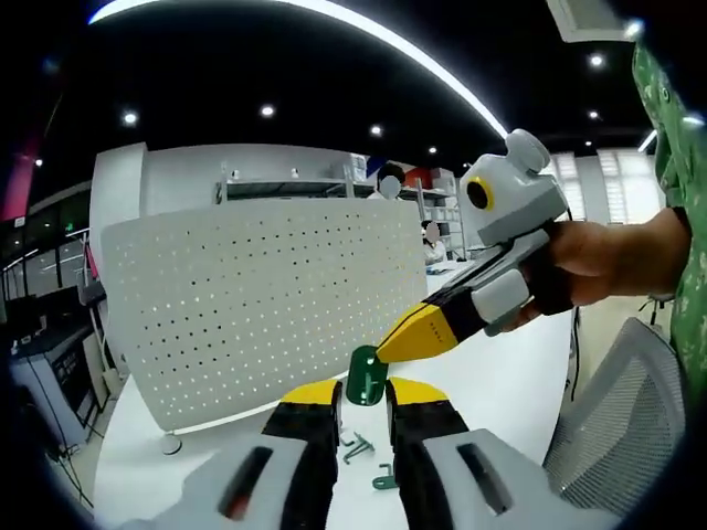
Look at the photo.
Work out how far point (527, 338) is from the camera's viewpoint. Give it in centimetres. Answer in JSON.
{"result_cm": 45.2}
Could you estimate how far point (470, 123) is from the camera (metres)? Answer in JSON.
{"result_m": 3.182}
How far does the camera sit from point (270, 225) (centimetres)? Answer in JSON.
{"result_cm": 37.2}
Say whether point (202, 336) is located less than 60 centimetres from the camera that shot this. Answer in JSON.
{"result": true}
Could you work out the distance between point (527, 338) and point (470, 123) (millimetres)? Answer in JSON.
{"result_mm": 4178}
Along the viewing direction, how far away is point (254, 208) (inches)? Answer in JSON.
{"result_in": 13.9}
